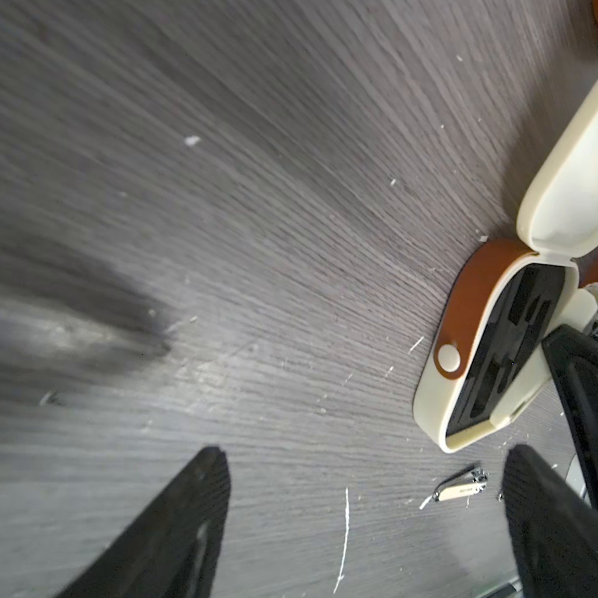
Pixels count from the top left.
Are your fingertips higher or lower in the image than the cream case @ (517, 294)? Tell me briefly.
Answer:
In the image, the fingertips appear lower than the cream case @ (517, 294).
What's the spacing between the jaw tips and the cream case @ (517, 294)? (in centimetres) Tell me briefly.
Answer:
Measured from the fingertips, the cream case @ (517, 294) is 12.6 centimetres away.
